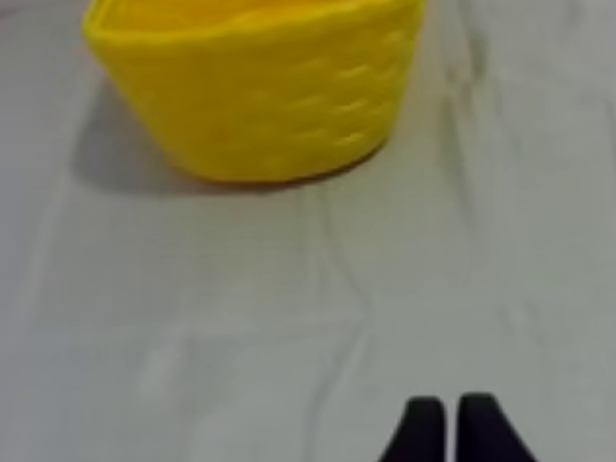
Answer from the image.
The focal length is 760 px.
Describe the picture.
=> A yellow basket with a textured side sits on a pale, wrinkled cloth-like surface, with dark gripper tips at the bottom edge.
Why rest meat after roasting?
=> To help it keep its juices.
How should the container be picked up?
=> Grip it gently by the rim.
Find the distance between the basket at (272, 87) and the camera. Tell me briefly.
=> It's roughly 38.6 centimetres from the lens.
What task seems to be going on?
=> The gripper may be about to pick something up or put something in the container, but the exact task isn't clear.
